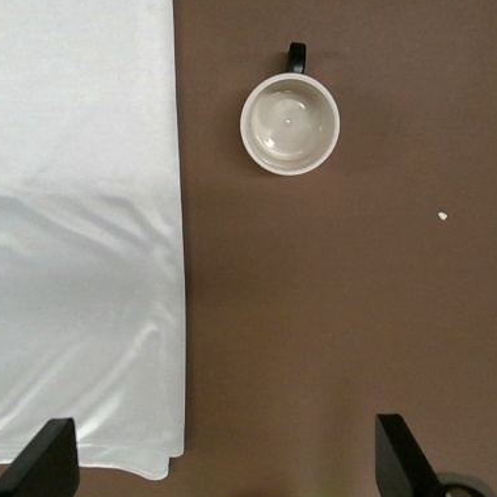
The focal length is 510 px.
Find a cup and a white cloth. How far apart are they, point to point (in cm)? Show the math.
Cup: pixel (289, 116), depth ≈ 56.0 cm
White cloth: pixel (12, 286), depth ≈ 62.0 cm
Offset in the image plane ≈ 38.8 cm
Depth offset = 62.0 − 56.0 = 6.0 cm
Distance = √(offset in the image plane² + depth offset²) = √(38.8² + 6.0²) = 39.3 cm
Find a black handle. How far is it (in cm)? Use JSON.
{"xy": [298, 50], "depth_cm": 51.8}
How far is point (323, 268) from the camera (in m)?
0.604
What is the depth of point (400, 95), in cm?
55.6
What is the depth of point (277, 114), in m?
0.559
